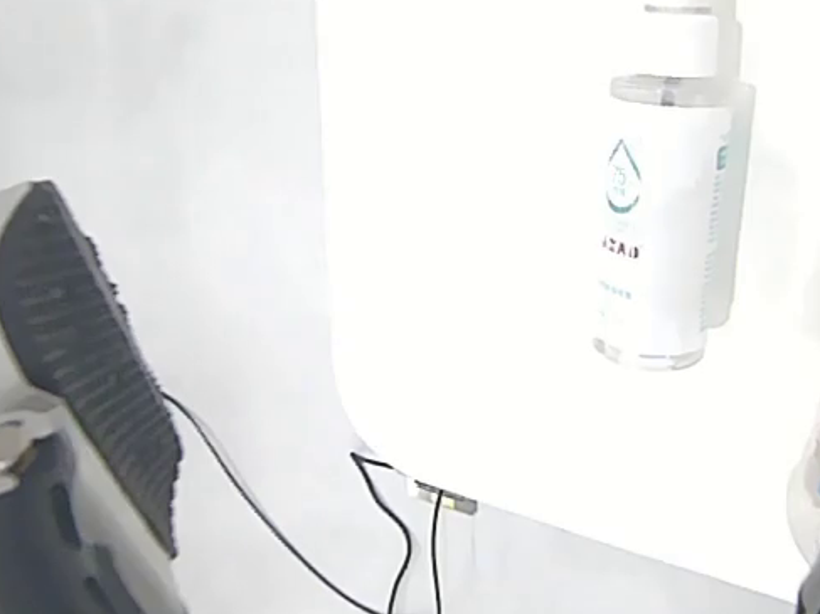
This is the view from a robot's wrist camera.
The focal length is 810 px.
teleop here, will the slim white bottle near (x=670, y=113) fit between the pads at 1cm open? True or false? false
